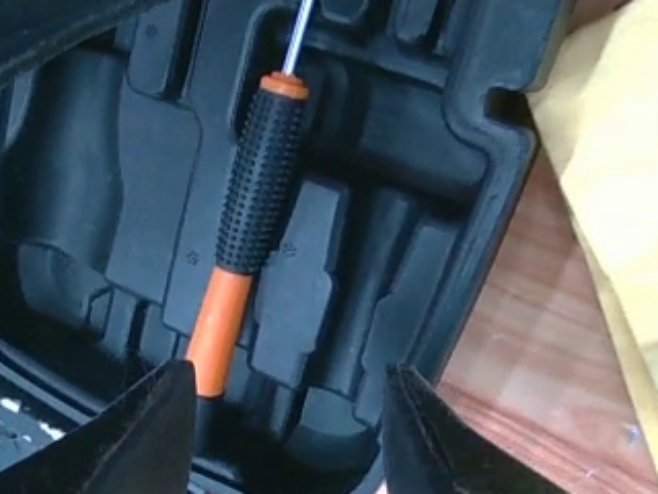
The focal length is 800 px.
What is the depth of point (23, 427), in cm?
27.7
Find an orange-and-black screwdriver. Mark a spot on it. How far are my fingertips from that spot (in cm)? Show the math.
Where the fingertips would meet: at (286, 384), depth: about 14.9 cm
Orange-and-black screwdriver: at (256, 192), depth: about 18.4 cm
Ahead = object depth - fingertip depth = 18.4 - 14.9 = 3.5 cm
Right of the fingertips: about -0.8 cm
Down from the fingertips: about -3.9 cm
Straight-line distance = sqrt(ahead^2 + right^2 + down^2) = sqrt(3.5^2 + (-0.8)^2 + (-3.9)^2) = 5.3 cm
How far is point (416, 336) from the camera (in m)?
0.177
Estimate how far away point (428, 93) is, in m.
0.181
